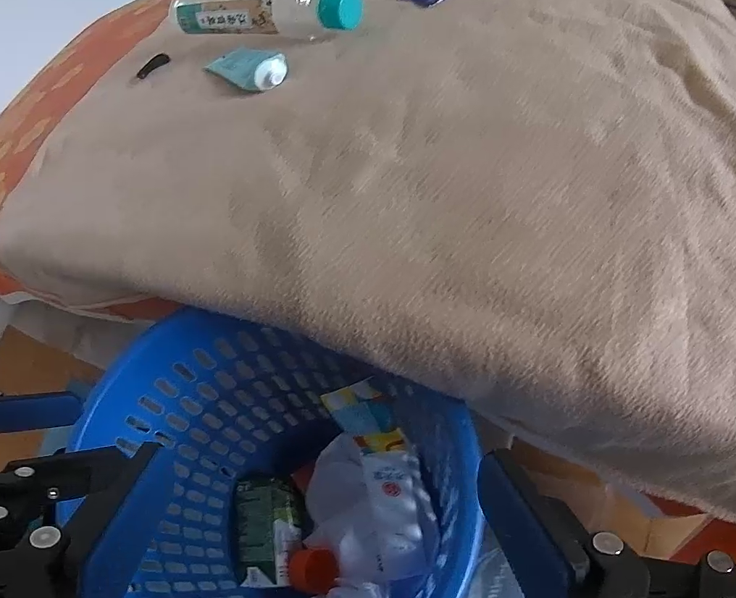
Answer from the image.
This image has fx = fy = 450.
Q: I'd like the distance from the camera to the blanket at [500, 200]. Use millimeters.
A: about 188 mm
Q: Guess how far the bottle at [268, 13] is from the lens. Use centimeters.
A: about 27.6 cm
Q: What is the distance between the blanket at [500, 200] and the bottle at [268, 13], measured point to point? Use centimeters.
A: about 22.9 cm
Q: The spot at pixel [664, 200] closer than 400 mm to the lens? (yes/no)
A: yes
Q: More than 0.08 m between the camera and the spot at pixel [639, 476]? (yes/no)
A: yes
